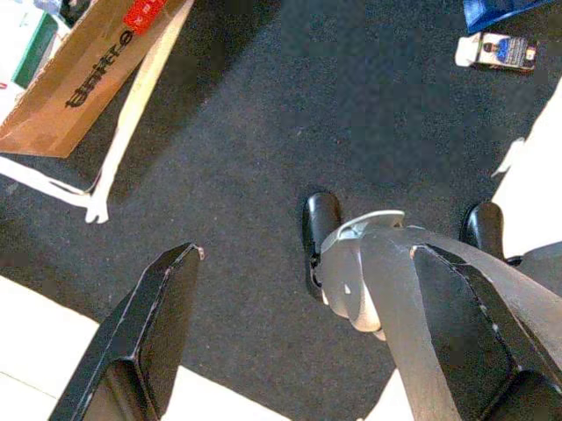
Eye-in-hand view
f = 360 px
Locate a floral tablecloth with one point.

I can't answer that: there isn't a floral tablecloth in the photo.

How distant is the surface at (327, 30) from the dark carpet near (263, 114)?

17.5 centimetres.

